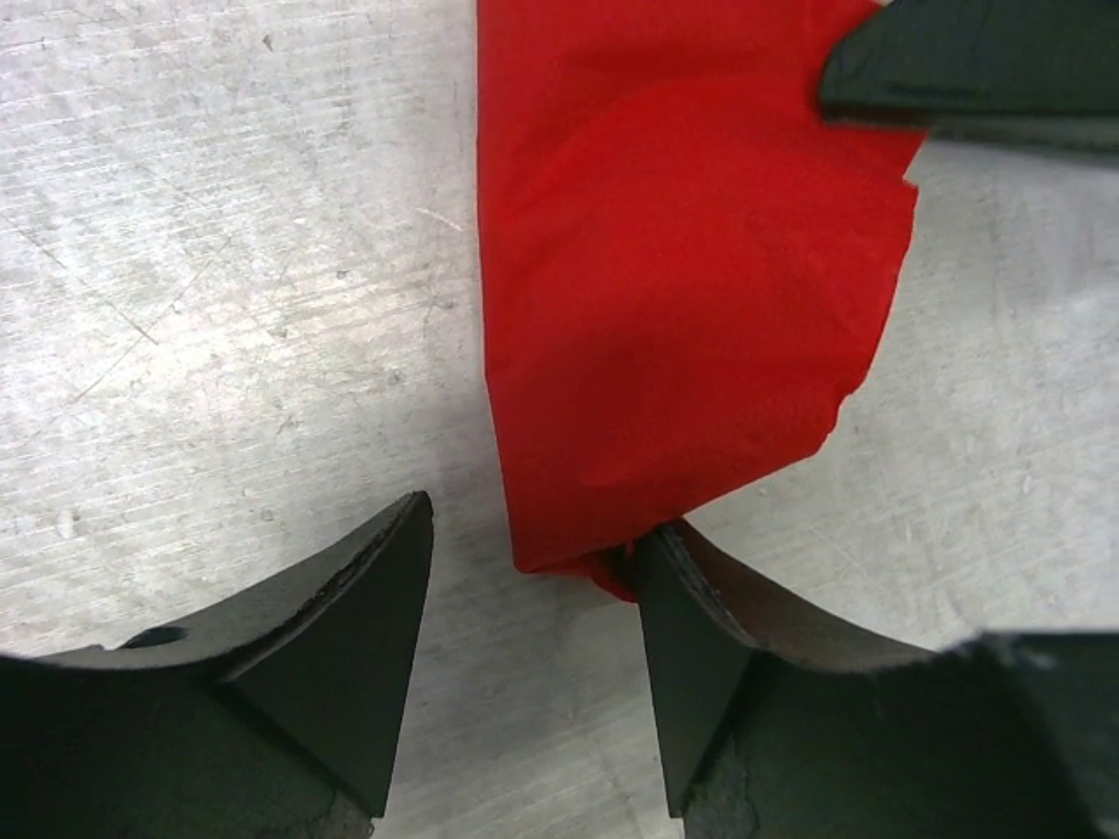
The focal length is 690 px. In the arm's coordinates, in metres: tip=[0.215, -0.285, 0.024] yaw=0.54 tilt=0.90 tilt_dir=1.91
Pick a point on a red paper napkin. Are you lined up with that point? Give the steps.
Red paper napkin: at (693, 245)
Where the gripper would land if lowered vertically: (532, 506)
Offset right in the picture: about 0.029 m
Offset up in the picture: about 0.055 m
Picture right, in the arm's axes = (cos(yaw), sin(yaw)) = (cos(0.54), sin(0.54)) = (0.858, 0.514)
Picture up, in the arm's axes = (-sin(yaw), cos(yaw)) = (-0.514, 0.858)
Move = offset right * picture right + offset up * picture up = 0.029 * (0.858, 0.514) + 0.055 * (-0.514, 0.858) = (-0.003, 0.062) m
Goal = tip + move = (0.215, -0.285) + (-0.003, 0.062) = (0.212, -0.223) m
Distance to move = sqrt((-0.003)^2 + 0.062^2) = 0.062 m
Lined up (within 0.02 m)? 0.062 >= 0.02, so no
